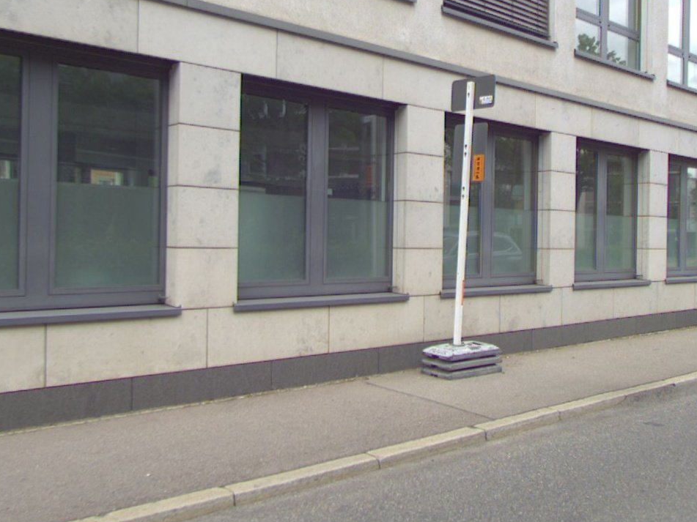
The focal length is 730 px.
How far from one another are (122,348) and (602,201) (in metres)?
7.58

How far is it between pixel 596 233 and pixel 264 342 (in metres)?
6.08

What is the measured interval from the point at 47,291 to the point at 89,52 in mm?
1823

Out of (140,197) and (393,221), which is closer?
(140,197)

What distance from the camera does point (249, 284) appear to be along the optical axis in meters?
6.76

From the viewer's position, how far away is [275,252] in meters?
7.03

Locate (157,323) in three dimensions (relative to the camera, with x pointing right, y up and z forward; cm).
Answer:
(-156, -49, 593)

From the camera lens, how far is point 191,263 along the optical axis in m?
6.13

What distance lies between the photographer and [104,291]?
5.85 m

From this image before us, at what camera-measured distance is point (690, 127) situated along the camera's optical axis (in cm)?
1201

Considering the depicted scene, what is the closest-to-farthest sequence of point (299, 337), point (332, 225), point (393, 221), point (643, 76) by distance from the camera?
point (299, 337)
point (332, 225)
point (393, 221)
point (643, 76)

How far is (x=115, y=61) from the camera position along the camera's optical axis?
5828mm

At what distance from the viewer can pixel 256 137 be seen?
10.9m

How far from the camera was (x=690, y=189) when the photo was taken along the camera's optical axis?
12.6m

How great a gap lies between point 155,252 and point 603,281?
6646 mm

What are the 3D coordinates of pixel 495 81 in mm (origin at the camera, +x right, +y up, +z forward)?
(1524, 1787, 7472)

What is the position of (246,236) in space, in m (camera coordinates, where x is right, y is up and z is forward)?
(-0.98, 0.23, 6.95)

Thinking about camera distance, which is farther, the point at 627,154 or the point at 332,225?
the point at 627,154

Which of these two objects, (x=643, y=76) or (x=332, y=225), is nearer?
(x=332, y=225)

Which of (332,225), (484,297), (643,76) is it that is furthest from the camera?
(643,76)

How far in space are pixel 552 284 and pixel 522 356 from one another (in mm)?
1272

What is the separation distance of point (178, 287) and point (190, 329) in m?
0.37

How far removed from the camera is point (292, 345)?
6845mm
